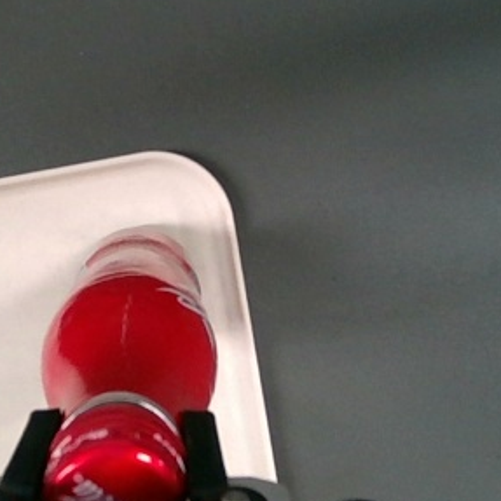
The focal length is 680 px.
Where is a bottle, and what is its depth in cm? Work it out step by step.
Position in the image: (131, 358)
Edge pixels: (48, 401), (208, 401)
Size in the image = 208 - 48 = 160 px
True size ≈ 4.0 cm
Depth = focal length × true size / size in the image = 680 × 4.0 / 160 = 17.0 cm
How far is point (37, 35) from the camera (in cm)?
29.5
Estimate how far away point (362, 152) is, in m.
0.299
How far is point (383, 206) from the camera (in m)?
0.302
